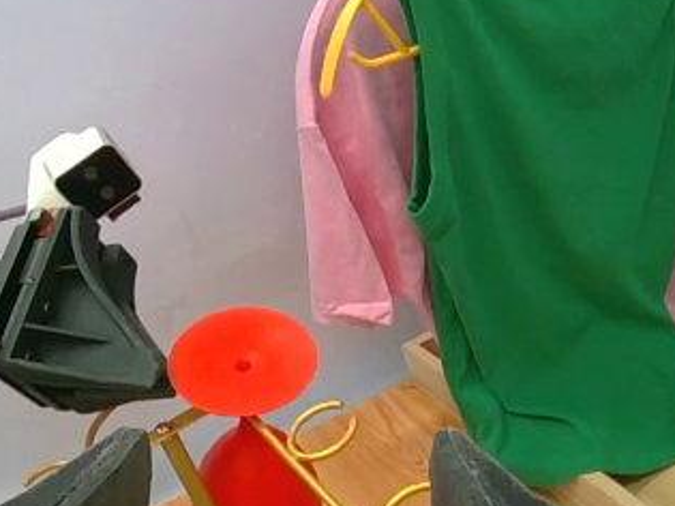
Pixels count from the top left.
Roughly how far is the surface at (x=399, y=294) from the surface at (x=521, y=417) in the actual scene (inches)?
6.4 in
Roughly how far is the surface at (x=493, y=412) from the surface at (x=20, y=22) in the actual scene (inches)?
21.6 in
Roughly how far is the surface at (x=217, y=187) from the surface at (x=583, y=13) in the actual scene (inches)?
15.7 in
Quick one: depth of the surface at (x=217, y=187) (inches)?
34.5 in
